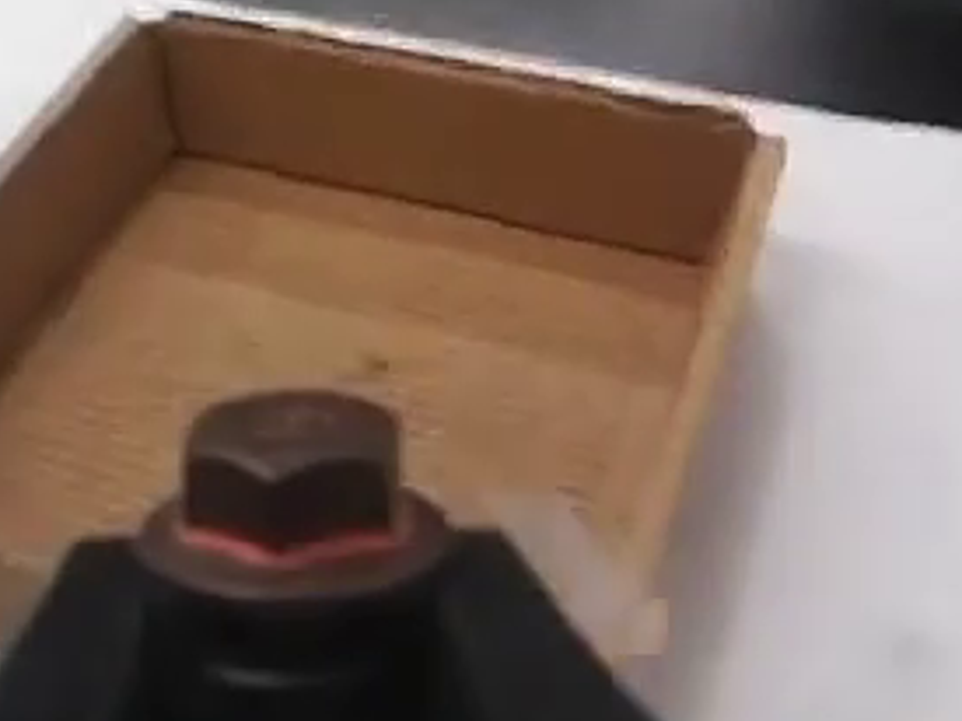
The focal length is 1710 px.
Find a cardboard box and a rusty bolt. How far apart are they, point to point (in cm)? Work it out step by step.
Cardboard box: at (505, 253), depth ~ 39.5 cm
Rusty bolt: at (288, 470), depth ~ 10.2 cm
Difference in the image plane ~ 5.2 cm
Depth difference = 39.5 - 10.2 = 29.3 cm
Total distance = sqrt(difference in the image plane**2 + depth difference**2) = sqrt(5.2**2 + 29.3**2) = 29.8 cm
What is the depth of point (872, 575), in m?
0.323
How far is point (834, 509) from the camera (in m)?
0.335
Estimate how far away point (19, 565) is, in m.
0.287
